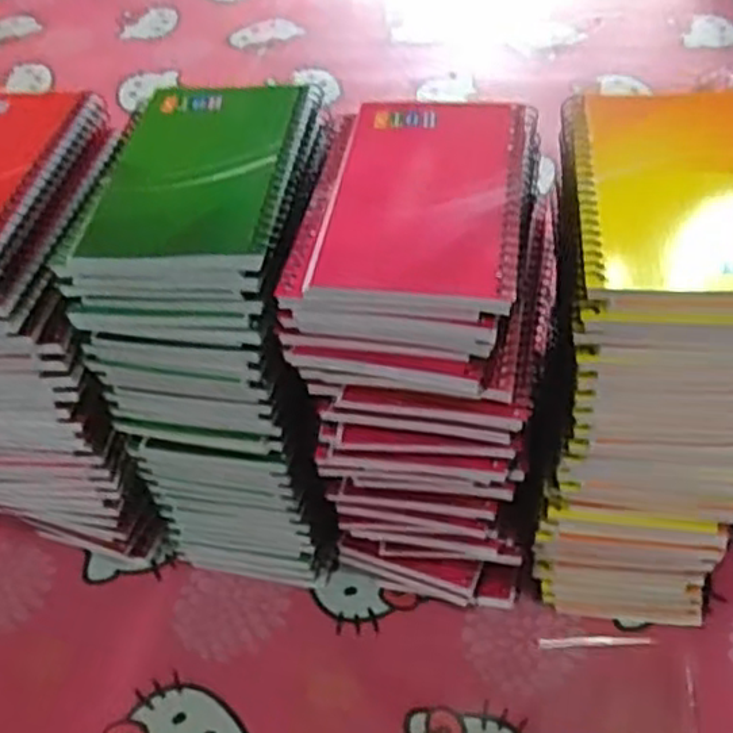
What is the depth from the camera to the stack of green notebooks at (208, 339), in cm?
47.4
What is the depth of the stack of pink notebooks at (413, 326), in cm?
45.9
